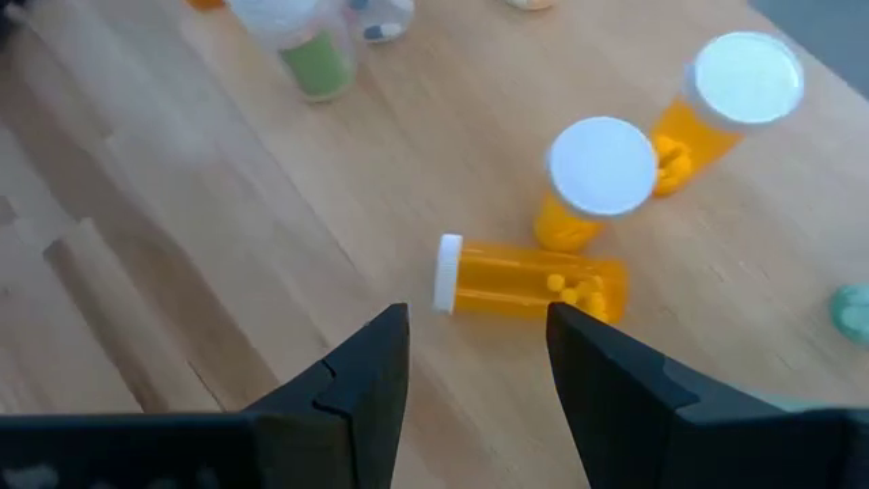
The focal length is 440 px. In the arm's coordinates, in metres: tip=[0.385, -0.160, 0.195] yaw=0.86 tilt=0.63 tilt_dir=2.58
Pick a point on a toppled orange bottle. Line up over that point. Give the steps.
Toppled orange bottle: pixel (528, 284)
Spot straight below the gripper: (487, 334)
Gap right in the picture ≈ 0.014 m
Gap up in the picture ≈ 0.015 m
Picture right, in the arm's axes = (cos(yaw), sin(yaw)) = (cos(0.86), sin(0.86)) = (0.652, 0.758)
Picture up, in the arm's axes = (-sin(yaw), cos(yaw)) = (-0.758, 0.652)
Move = gap right · picture right + gap up · picture up = 0.014 · (0.652, 0.758) + 0.015 · (-0.758, 0.652) = (-0.002, 0.020) m
Target = tip + move = (0.385, -0.160) + (-0.002, 0.020) = (0.383, -0.140) m
Length of the move = √((-0.002)² + 0.020²) = 0.02010 m
Lined up to begin with (within 0.02 m)? 0.02010 ≥ 0.02, so no
